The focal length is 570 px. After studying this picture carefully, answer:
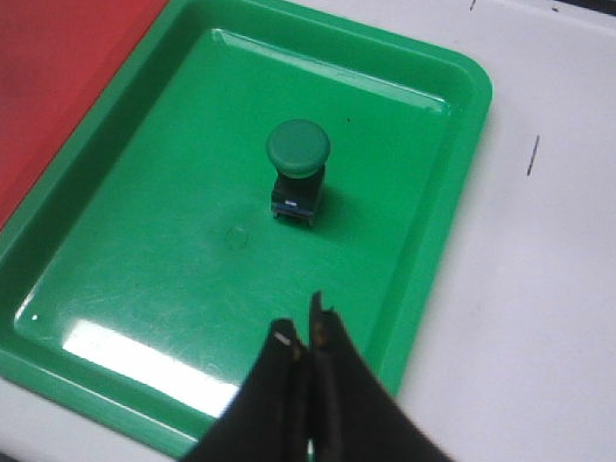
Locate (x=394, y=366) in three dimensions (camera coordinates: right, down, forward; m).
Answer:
(0.049, 0.076, 0.329)

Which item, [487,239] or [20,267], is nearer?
[20,267]

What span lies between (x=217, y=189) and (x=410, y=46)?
0.181m

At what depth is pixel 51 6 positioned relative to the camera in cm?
47.8

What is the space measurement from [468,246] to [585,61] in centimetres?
20.3

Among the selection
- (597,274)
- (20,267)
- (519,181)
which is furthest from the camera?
(519,181)

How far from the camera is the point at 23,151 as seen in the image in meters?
0.413

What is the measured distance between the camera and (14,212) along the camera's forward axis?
361 millimetres

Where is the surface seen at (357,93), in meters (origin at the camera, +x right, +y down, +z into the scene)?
(0.039, -0.108, 0.448)

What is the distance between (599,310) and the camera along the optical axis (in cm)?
37.6

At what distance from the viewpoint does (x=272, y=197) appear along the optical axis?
375 mm

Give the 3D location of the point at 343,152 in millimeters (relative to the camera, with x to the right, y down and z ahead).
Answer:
(26, -58, 423)

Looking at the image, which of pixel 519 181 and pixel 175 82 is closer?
pixel 519 181

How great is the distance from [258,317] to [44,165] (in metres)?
0.174

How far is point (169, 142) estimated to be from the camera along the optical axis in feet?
1.384

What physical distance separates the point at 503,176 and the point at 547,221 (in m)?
0.043

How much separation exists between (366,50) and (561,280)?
0.712 feet

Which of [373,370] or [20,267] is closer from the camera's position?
[373,370]

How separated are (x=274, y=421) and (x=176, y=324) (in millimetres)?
297

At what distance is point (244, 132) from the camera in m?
0.429

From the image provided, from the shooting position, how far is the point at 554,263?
1.280 ft

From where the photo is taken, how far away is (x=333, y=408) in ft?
0.264

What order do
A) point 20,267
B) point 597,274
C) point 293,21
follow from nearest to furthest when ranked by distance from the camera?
point 20,267
point 597,274
point 293,21
